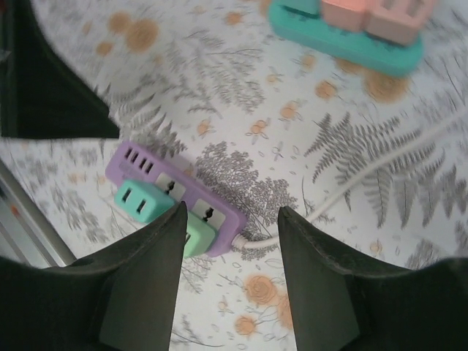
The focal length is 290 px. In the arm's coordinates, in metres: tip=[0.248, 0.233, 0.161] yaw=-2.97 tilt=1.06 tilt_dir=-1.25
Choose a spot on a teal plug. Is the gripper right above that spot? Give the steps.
Teal plug: pixel (140, 199)
Going straight down, the gripper lands at: (271, 217)
Error right in the image: about -0.102 m
Error up in the image: about 0.014 m
Image right, in the arm's axes = (cos(yaw), sin(yaw)) = (cos(-2.97), sin(-2.97)) = (-0.985, -0.171)
Image up, in the arm's axes = (-sin(yaw), cos(yaw)) = (0.171, -0.985)
Move = error right * image right + error up * image up = -0.102 * (-0.985, -0.171) + 0.014 * (0.171, -0.985) = (0.103, 0.004) m
New position = tip + move = (0.248, 0.233) + (0.103, 0.004) = (0.351, 0.237) m
Distance to move = sqrt(0.103^2 + 0.004^2) = 0.103 m
Lined up (within 0.02 m)? 0.103 >= 0.02, so no
